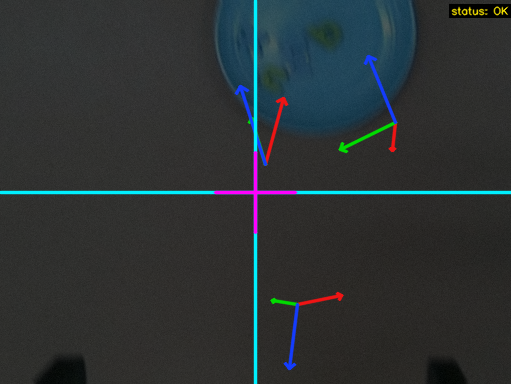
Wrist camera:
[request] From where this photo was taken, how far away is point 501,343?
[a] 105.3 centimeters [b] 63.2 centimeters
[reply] b
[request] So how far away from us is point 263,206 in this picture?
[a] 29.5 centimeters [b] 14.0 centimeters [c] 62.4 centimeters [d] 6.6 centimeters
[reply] c
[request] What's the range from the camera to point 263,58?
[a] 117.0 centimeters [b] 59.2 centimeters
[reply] b
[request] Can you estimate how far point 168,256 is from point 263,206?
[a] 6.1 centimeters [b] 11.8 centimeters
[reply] b
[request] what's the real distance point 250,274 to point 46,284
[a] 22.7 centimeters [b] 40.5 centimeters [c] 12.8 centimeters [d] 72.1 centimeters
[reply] a
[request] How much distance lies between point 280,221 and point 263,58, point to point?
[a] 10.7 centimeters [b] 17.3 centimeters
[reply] b
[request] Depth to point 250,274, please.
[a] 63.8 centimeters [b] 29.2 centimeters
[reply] a
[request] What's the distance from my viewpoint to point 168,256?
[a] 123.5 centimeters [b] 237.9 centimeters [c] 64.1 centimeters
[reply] c
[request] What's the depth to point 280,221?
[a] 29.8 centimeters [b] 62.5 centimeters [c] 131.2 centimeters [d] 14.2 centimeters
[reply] b
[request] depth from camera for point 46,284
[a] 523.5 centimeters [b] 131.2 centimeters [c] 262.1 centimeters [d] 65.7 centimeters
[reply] d
